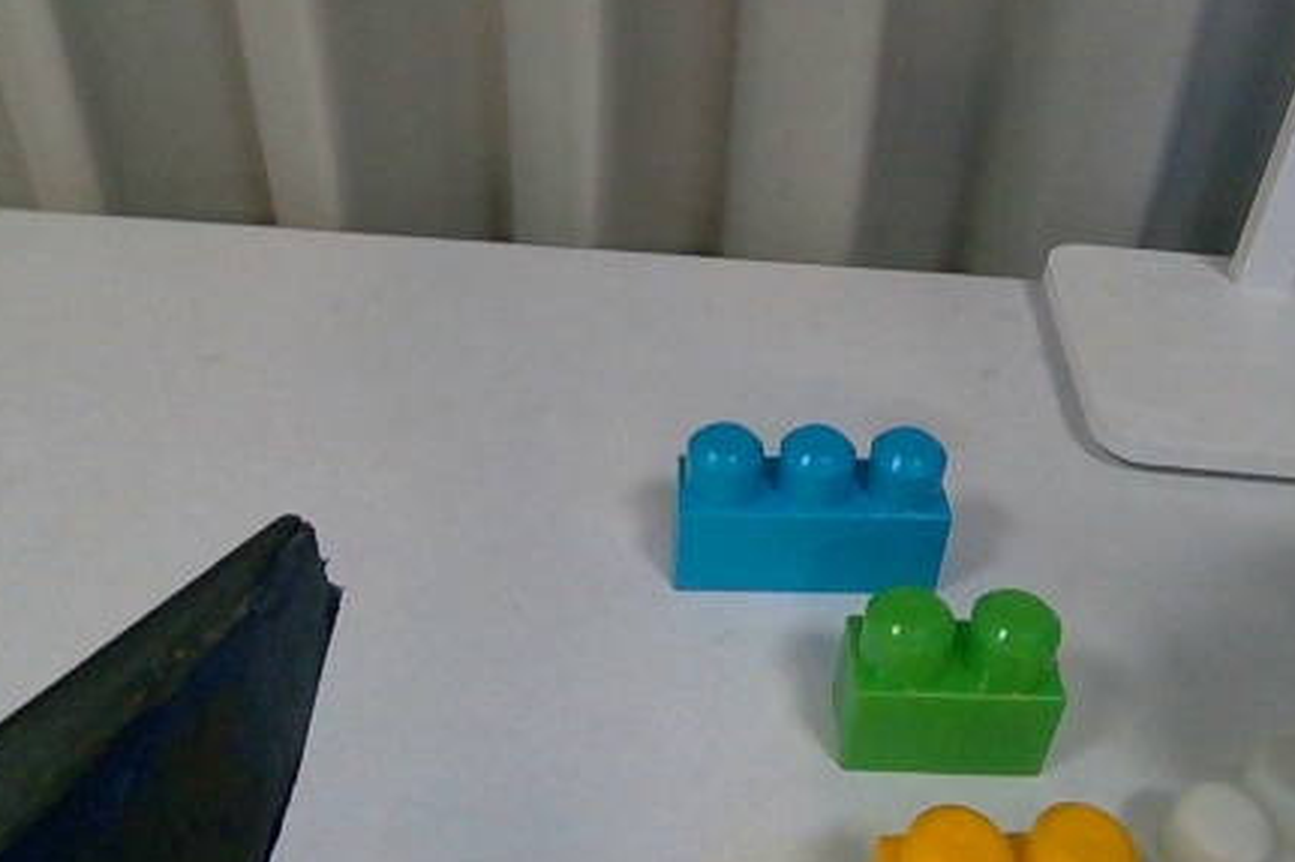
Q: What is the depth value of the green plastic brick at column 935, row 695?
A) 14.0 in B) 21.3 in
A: A) 14.0 in
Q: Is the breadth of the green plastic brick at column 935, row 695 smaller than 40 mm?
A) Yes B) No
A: B) No
